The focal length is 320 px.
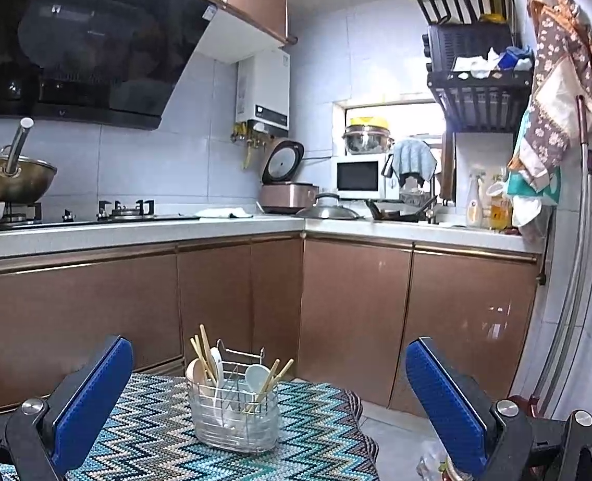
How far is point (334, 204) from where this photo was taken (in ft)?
4.52

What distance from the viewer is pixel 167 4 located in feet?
2.73

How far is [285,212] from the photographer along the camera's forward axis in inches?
67.22

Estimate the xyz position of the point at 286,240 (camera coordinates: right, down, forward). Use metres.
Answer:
(-0.036, 0.000, 1.205)

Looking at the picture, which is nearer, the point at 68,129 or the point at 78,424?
the point at 78,424

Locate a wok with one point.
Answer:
(7, 182)

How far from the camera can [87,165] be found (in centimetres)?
104.2

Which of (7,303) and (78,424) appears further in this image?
(7,303)

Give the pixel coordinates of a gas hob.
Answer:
[125, 213]

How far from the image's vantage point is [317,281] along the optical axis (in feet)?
4.18

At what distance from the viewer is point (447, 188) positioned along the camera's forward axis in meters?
1.43

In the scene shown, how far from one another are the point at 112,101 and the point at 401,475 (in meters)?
1.69

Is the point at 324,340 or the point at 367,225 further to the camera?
the point at 324,340

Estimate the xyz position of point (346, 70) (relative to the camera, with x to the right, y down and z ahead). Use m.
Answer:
(0.319, -1.020, 1.732)

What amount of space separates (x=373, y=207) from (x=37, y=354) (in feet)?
3.63

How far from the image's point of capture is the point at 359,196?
1694mm

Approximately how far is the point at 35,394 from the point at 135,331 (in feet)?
1.03

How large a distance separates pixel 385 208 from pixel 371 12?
1243mm

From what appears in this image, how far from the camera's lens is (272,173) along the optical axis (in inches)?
70.30
